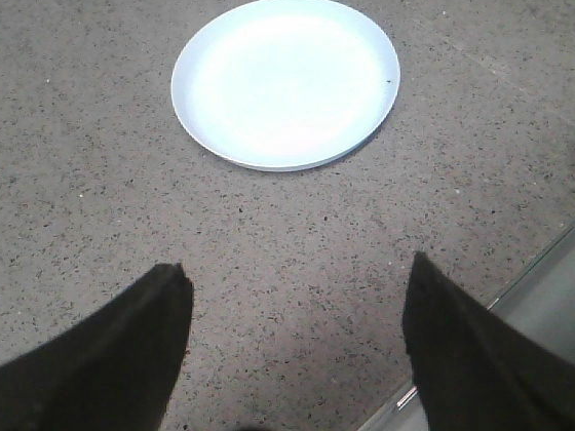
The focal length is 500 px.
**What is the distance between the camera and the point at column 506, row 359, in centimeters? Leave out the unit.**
8

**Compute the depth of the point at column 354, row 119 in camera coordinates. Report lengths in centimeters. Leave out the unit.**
39

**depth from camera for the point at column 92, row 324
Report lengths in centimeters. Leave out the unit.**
9

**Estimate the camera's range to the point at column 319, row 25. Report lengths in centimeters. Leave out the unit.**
44

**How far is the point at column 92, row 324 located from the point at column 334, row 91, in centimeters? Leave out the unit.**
35

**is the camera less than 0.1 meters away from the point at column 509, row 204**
no

